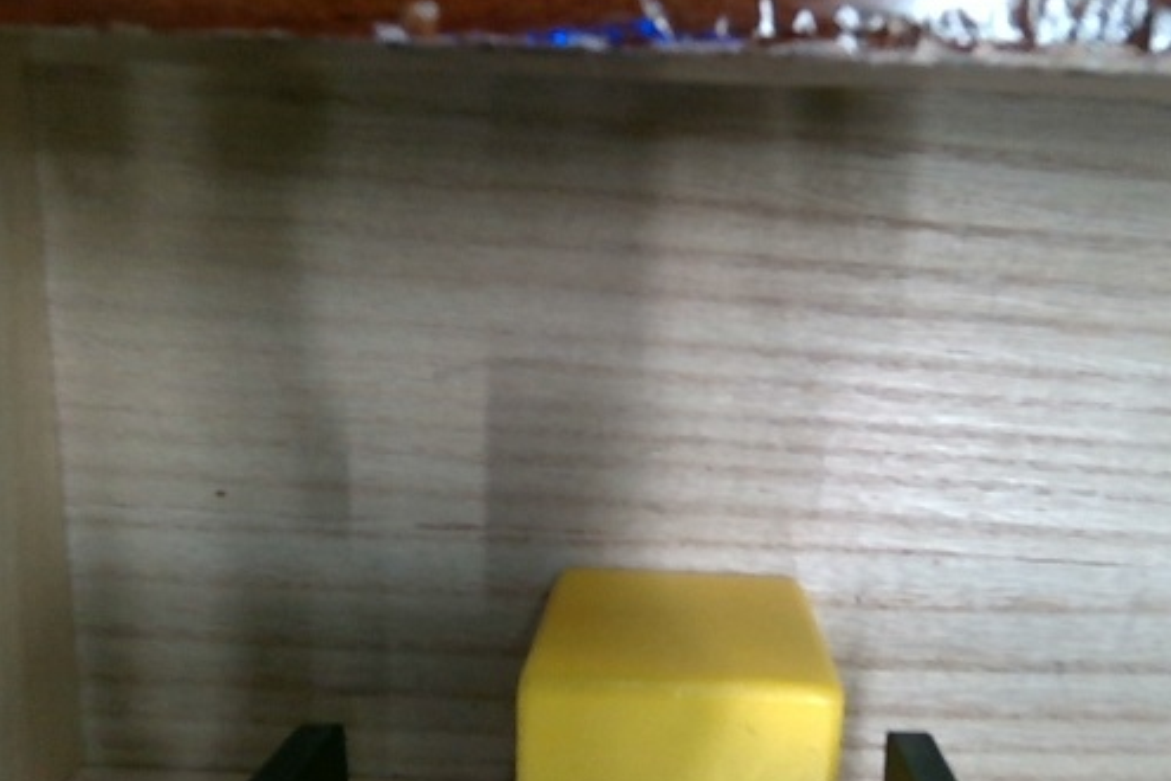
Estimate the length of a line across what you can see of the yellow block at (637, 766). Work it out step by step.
Physical size ≈ 4.8 cm
Opposite edges: (518, 762), (835, 775)
Apparent size = √((835 - 518)² + (775 - 762)²) = 317 px
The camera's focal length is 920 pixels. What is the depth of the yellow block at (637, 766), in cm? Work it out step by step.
Depth = focal length × physical size / apparent size = 920 × 4.8 / 317 = 13.9 cm
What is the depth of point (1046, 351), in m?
0.174
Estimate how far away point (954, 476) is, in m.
0.178
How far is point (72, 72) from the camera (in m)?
0.160
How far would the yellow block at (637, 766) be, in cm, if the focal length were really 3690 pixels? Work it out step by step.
Depth = focal length × physical size / apparent size = 3690 × 4.8 / 317 = 55.9 cm
